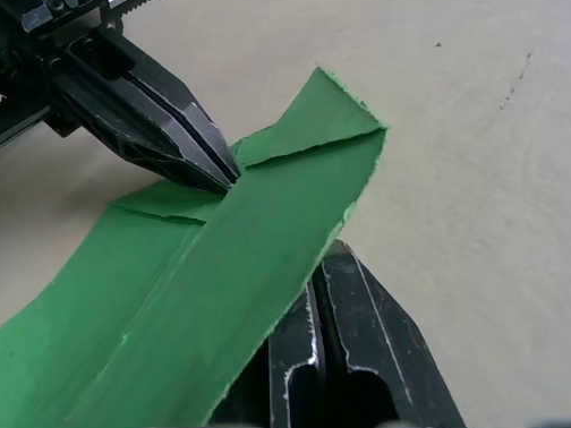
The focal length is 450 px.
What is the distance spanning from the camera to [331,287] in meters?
0.072

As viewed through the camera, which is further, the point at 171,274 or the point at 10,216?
the point at 10,216

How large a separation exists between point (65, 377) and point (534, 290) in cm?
11.8

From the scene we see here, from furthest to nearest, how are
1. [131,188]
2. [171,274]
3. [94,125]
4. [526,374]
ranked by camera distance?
[131,188] → [94,125] → [171,274] → [526,374]

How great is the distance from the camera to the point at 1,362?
12.4cm

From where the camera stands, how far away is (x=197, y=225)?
138mm

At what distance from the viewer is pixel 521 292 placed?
0.102 m

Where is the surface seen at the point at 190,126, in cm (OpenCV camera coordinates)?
(-3.1, -2.8, 14.1)

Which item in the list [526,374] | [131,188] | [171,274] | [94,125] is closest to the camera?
[526,374]

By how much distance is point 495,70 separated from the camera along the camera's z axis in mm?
148

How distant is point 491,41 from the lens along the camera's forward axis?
15.8 centimetres

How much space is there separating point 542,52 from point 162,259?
141mm

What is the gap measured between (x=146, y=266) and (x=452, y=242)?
0.087 meters

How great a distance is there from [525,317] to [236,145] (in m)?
0.107

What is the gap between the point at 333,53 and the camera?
187 millimetres

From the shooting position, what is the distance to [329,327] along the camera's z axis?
0.066 m

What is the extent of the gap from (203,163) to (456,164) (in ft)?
0.251

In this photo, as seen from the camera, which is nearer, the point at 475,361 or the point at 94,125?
the point at 475,361

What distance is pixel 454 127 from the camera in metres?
0.139

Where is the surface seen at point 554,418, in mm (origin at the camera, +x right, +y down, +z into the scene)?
(50, 38, 86)

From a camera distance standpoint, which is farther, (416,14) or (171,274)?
(416,14)

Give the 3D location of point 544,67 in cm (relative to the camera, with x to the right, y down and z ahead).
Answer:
(8.4, -4.7, 14.2)

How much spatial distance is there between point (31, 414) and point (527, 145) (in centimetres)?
15.1
